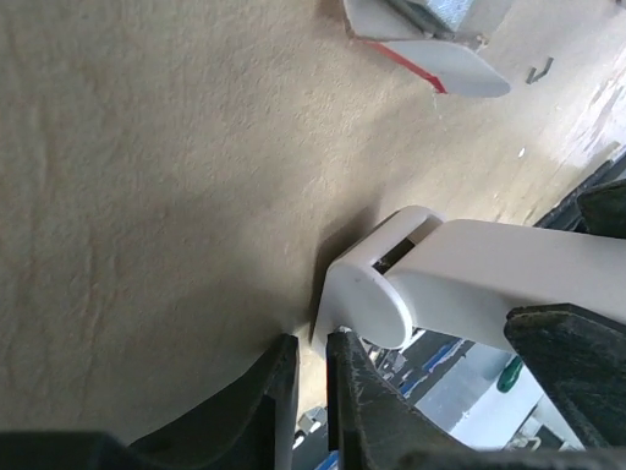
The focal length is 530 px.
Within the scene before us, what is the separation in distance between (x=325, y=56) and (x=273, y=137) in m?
0.016

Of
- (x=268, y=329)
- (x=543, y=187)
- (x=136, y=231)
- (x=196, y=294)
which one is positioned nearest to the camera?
(x=136, y=231)

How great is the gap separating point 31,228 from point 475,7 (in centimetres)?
8.7

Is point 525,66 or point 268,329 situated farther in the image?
point 525,66

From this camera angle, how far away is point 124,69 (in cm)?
6.5

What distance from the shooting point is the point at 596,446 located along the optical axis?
88 mm

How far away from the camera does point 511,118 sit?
0.181 metres

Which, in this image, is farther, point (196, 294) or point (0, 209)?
point (196, 294)

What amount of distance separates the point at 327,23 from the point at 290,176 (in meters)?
0.030

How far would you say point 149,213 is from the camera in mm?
82

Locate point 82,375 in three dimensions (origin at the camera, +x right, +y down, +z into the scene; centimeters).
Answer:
(-4.0, 2.4, 9.3)

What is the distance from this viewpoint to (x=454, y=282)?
10.6cm

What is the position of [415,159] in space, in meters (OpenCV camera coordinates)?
(0.028, -0.020, 0.142)

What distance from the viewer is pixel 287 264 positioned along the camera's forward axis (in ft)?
0.409

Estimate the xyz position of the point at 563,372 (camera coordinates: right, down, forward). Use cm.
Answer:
(4.1, 2.2, 8.2)

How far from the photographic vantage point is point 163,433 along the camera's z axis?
78 mm

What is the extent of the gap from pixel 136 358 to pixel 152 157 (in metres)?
0.044

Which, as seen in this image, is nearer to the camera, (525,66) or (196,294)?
(196,294)

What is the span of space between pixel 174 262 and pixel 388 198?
0.227ft

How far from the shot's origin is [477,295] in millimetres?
102

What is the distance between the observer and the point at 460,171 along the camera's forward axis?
0.174 meters

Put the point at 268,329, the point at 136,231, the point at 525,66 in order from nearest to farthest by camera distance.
the point at 136,231 < the point at 268,329 < the point at 525,66

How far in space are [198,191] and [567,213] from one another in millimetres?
356
